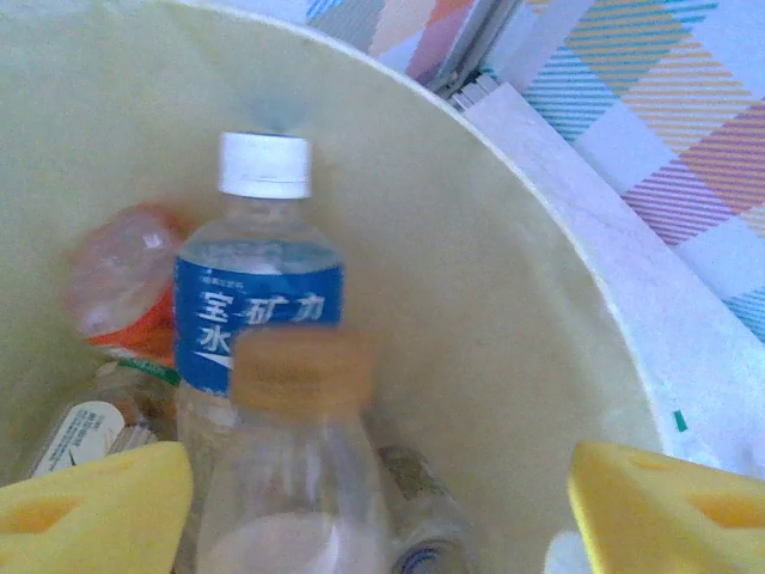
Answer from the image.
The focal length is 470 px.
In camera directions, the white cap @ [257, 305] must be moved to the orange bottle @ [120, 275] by 6.5 cm left, 1.1 cm up and 3.8 cm forward.
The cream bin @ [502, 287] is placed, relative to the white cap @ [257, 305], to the right in this shot.
